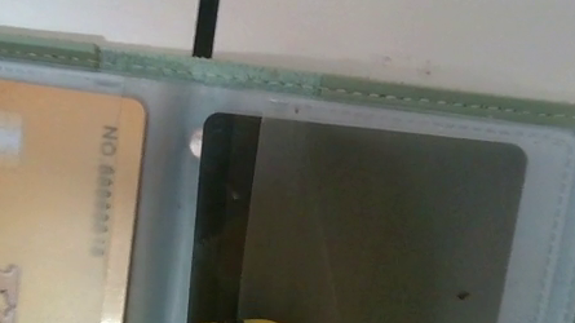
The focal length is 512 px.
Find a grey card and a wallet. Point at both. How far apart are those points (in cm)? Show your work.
Grey card: at (380, 259), depth: about 9.7 cm
Wallet: at (354, 103), depth: about 9.5 cm
Gap across the image: about 3.0 cm
Depth gap = 9.7 - 9.5 = 0.2 cm
Distance = sqrt(gap across the image^2 + depth gap^2) = sqrt(3.0^2 + 0.2^2) = 3.0 cm
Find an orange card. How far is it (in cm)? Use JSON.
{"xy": [7, 220], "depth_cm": 10.6}
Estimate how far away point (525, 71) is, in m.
0.09
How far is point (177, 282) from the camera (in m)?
0.10
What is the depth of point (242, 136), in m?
0.10
